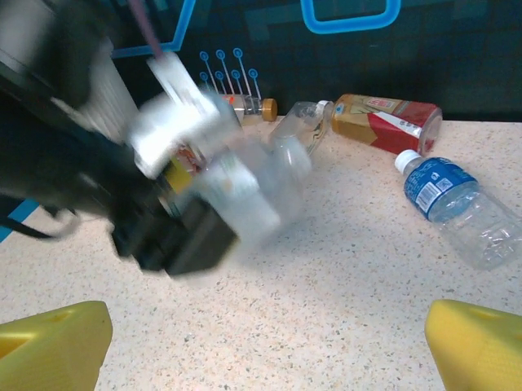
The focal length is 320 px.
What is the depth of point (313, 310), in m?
0.341
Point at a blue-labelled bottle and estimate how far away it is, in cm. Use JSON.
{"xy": [479, 226], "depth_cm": 31.6}
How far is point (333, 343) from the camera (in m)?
0.313
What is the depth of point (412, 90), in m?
0.481
